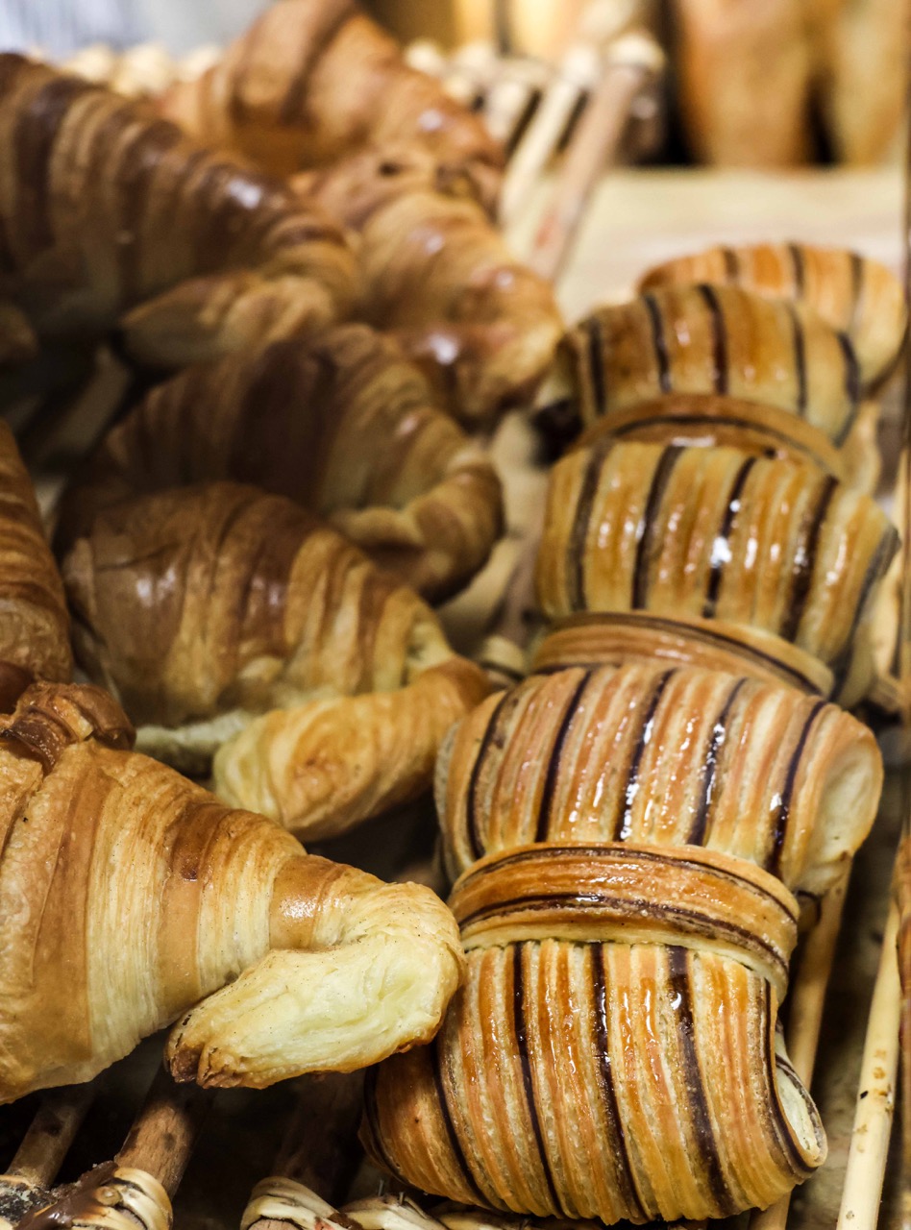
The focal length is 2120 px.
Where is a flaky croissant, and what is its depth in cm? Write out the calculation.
Location: (625, 946)
Edge pixels: (541, 1212), (708, 671)
Size in pixels = √((708 - 541)² + (1212 - 671)²) = 566 px
Physical size ≈ 12.0 cm
Distance from the camera = focal length · physical size / size in pixels = 2120 · 12.0 / 566 = 44.9 cm
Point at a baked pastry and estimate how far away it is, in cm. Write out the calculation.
Location: (315, 451)
Edge pixels: (123, 421), (500, 487)
Size in pixels = √((500 - 123)² + (487 - 421)²) = 383 px
Physical size ≈ 10.7 cm
Distance from the camera = focal length · physical size / size in pixels = 2120 · 10.7 / 383 = 59.2 cm
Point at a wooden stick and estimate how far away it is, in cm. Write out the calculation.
Location: (593, 148)
Edge pixels: (538, 273), (642, 35)
Size in pixels = √((642 - 538)² + (273 - 35)²) = 260 px
Physical size ≈ 10.6 cm
Distance from the camera = focal length · physical size / size in pixels = 2120 · 10.6 / 260 = 86.4 cm
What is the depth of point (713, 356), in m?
0.596
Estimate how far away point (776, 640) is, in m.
0.520
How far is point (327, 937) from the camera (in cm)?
44.1
